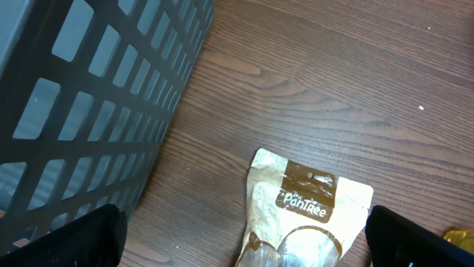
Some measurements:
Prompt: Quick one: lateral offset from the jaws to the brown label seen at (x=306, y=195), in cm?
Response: right 8.7

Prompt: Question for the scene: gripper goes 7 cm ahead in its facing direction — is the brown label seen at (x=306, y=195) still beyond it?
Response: Yes.

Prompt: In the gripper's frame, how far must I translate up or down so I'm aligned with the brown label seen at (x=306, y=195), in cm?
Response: down 13.0

